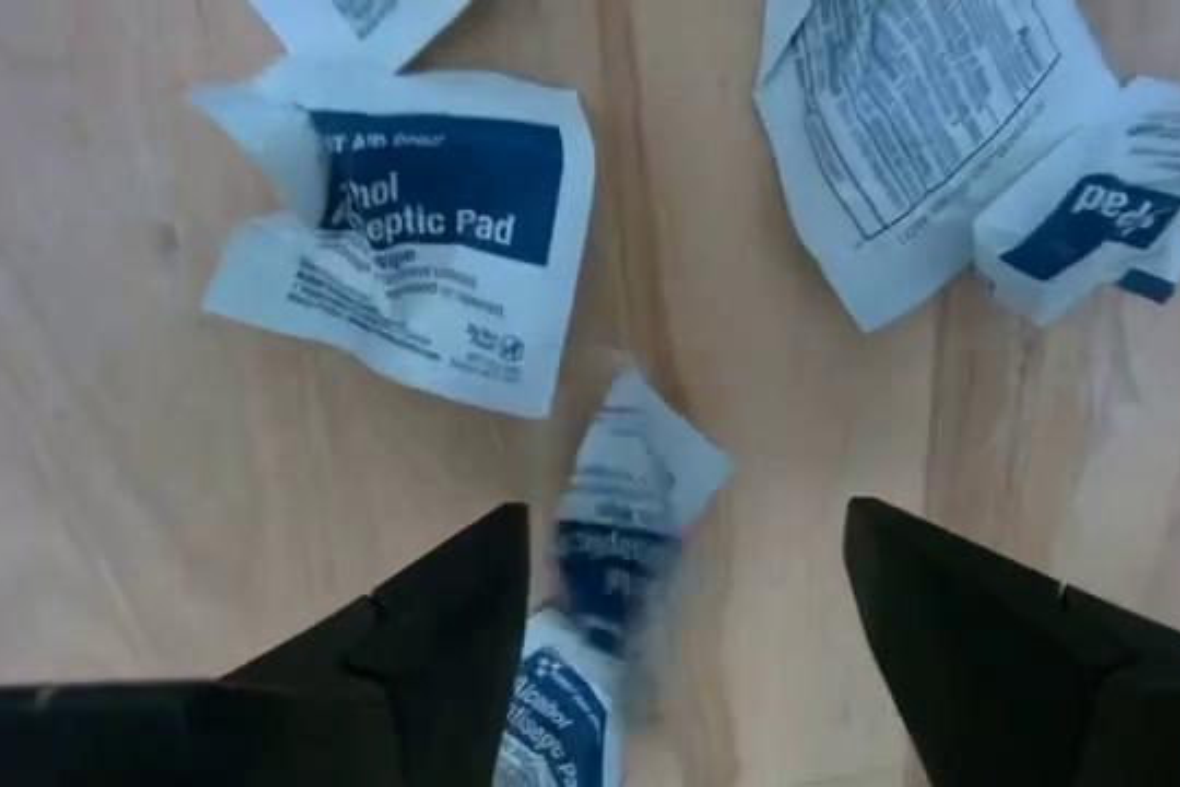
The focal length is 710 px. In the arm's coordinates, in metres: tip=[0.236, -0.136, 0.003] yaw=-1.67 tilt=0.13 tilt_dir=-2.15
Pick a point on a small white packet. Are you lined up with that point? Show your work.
Small white packet: at (409, 265)
Going straight down, the gripper lands at: (682, 521)
Error right in the image ~ -0.037 m
Error up in the image ~ 0.041 m
Image right, in the arm's axes = (cos(yaw), sin(yaw)) = (cos(-1.67), sin(-1.67)) = (-0.099, -0.995)
Image up, in the arm's axes = (-sin(yaw), cos(yaw)) = (0.995, -0.099)
Move = error right * image right + error up * image up = -0.037 * (-0.099, -0.995) + 0.041 * (0.995, -0.099) = (0.044, 0.033) m
New position = tip + move = (0.236, -0.136) + (0.044, 0.033) = (0.280, -0.103) m
Distance to move = sqrt(0.044**2 + 0.033**2) = 0.055 m
Lined up (within 0.02 m)? 0.055 >= 0.02, so no
